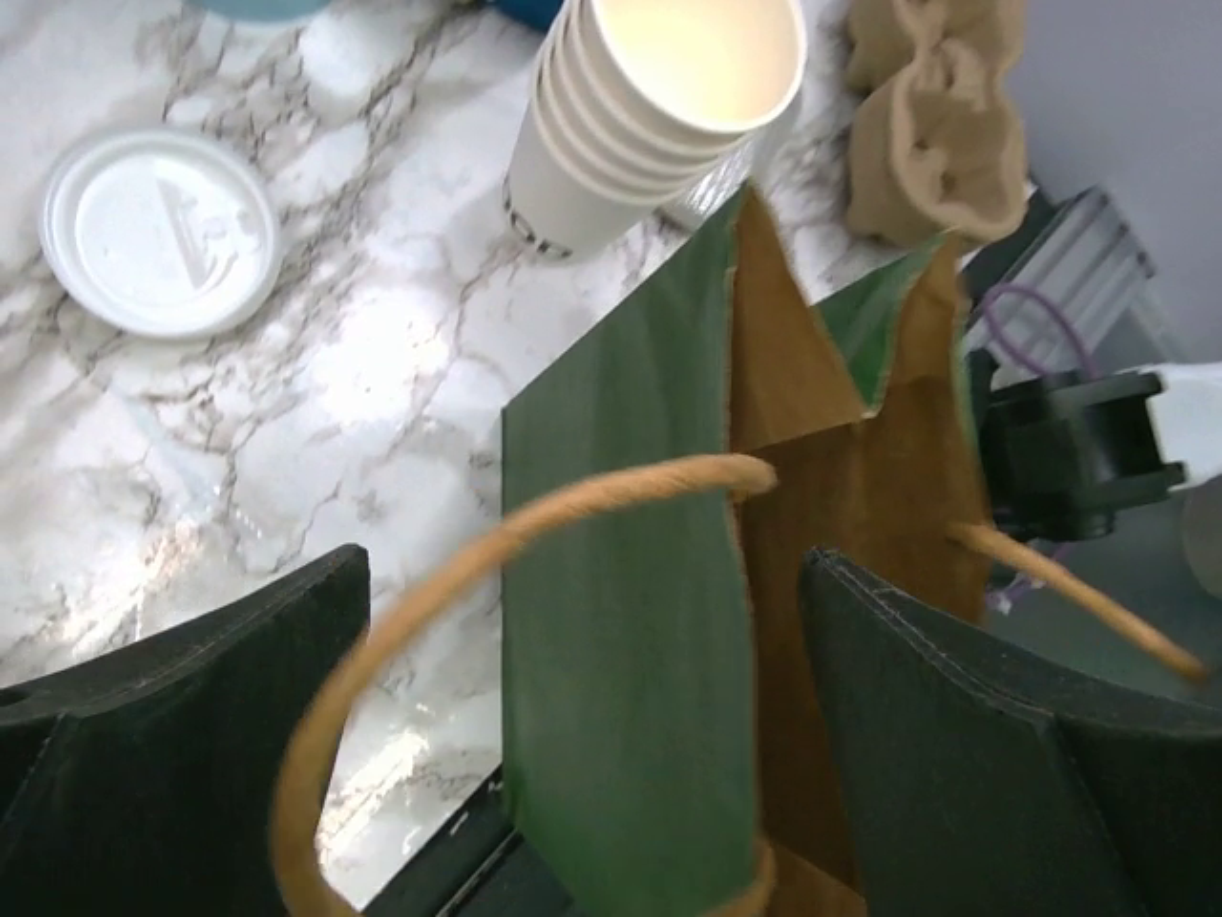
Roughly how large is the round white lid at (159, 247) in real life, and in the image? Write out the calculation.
Physical span ≈ 9.6 cm
Edges: (159, 127), (159, 339)
Span in pixels = 339 − 127 = 212 px
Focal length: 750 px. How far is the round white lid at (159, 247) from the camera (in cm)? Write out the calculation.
Distance from the camera = focal length × physical span / span in pixels = 750 × 9.6 / 212 = 34.0 cm
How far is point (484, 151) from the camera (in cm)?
41.8
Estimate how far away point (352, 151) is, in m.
0.39
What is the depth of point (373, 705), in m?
0.36
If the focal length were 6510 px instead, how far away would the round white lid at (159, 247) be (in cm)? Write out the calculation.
Distance from the camera = focal length × physical span / span in pixels = 6510 × 9.6 / 212 = 294.8 cm
